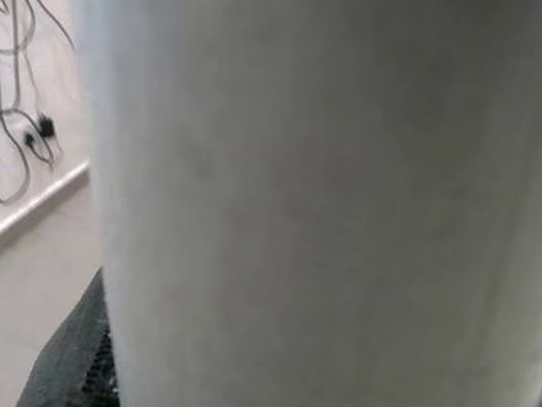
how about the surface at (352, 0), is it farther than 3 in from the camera no
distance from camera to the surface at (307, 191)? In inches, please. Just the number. 1.9
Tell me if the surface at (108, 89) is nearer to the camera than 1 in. no
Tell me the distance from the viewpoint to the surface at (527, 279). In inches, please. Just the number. 2.2
